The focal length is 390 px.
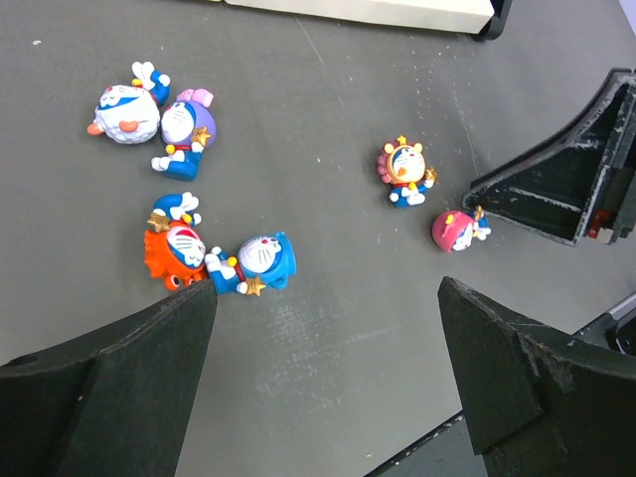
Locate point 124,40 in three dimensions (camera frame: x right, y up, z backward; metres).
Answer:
(-0.117, 0.117, -0.226)

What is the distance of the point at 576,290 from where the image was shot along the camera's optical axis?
0.346 metres

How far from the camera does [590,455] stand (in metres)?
0.066

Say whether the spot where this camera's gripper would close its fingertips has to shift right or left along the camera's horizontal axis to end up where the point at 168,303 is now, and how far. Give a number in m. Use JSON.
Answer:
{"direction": "left", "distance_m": 0.047}

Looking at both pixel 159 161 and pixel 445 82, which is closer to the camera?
pixel 159 161

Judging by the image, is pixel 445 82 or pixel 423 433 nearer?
pixel 423 433

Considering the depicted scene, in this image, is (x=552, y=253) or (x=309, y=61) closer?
(x=309, y=61)

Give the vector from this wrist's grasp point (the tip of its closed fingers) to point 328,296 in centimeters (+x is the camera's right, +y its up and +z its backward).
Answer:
(0.2, -1.6, -9.2)

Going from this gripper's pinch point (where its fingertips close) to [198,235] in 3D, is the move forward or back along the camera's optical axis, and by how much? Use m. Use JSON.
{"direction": "forward", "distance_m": 0.054}

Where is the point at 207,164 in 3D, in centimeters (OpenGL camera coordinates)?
(-6.8, 4.4, -22.9)

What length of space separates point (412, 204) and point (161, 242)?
0.528ft

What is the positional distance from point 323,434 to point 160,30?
0.856 ft

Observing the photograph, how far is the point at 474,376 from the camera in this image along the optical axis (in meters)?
0.114

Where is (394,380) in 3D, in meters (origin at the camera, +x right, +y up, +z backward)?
(0.045, -0.090, -0.247)

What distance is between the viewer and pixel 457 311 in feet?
0.422

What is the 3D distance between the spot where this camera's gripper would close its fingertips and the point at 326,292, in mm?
93

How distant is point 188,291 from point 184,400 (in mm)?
34

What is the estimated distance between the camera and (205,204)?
223mm

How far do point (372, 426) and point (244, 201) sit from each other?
6.14 inches

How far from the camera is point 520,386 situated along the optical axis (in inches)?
3.42

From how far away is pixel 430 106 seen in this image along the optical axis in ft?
1.060

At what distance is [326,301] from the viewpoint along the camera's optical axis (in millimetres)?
240

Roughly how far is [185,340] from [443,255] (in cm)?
21.6

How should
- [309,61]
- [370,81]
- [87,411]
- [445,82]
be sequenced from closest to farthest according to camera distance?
[87,411] → [309,61] → [370,81] → [445,82]

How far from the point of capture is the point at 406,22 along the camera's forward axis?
1.036 feet

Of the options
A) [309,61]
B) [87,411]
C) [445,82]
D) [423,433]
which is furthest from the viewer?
[445,82]

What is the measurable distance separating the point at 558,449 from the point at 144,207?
20.4 centimetres
